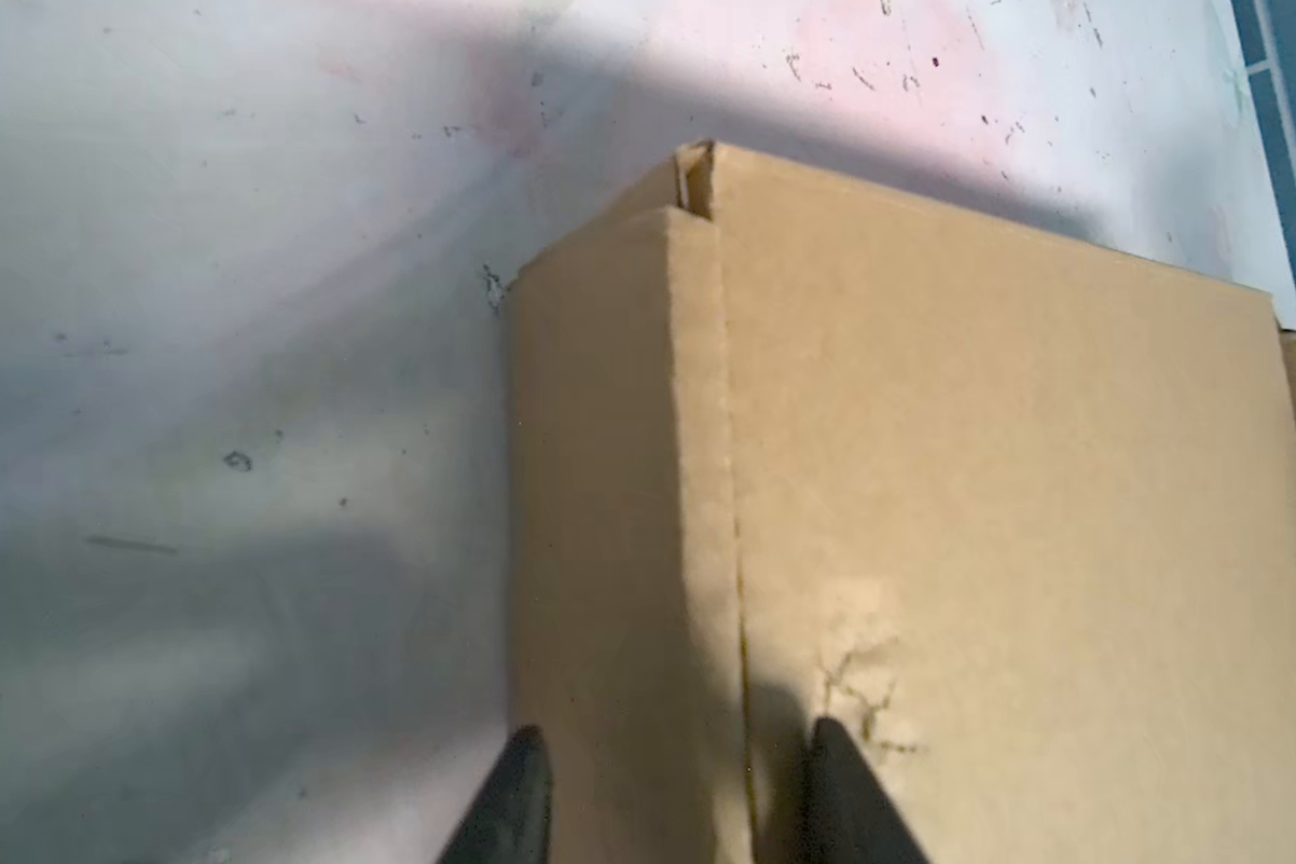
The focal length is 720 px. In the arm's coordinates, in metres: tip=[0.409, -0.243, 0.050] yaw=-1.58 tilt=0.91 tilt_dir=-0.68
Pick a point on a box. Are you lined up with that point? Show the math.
Box: pixel (1007, 524)
Going straight down, the gripper lands at: (663, 756)
Error right in the image ≈ 0.073 m
Error up in the image ≈ 0.026 m
Image right, in the arm's axes = (cos(yaw), sin(yaw)) = (cos(-1.58), sin(-1.58)) = (-0.009, -1.000)
Image up, in the arm's axes = (-sin(yaw), cos(yaw)) = (1.000, -0.009)
Move = error right × image right + error up × image up = 0.073 × (-0.009, -1.000) + 0.026 × (1.000, -0.009) = (0.025, -0.073) m
New position = tip + move = (0.409, -0.243) + (0.025, -0.073) = (0.434, -0.316) m
Distance to move = √(0.025² + (-0.073)²) = 0.077 m
Lined up (within 0.02 m)? 0.077 ≥ 0.02, so no
